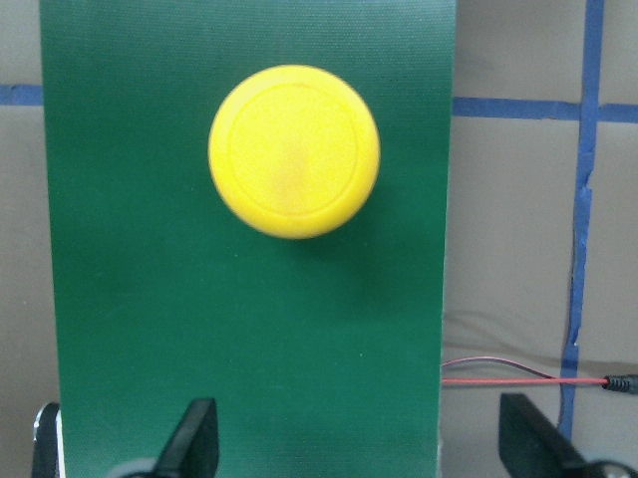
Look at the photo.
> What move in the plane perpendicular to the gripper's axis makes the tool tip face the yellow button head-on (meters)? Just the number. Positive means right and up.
[-0.019, +0.088]
